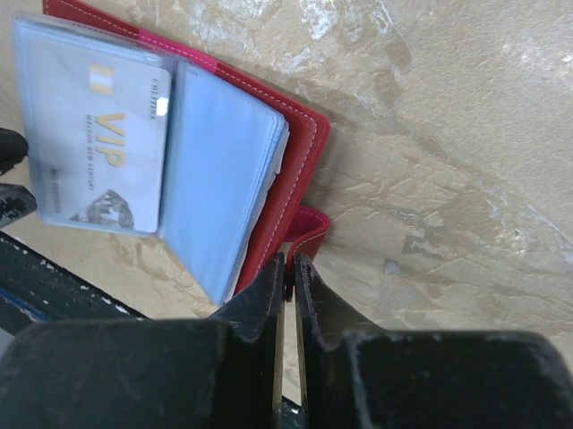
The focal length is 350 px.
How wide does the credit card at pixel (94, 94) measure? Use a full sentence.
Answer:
The physical width of the credit card at pixel (94, 94) comes out to 2.3 inches.
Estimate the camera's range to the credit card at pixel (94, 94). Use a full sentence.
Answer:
The credit card at pixel (94, 94) sits 5.6 inches from the camera.
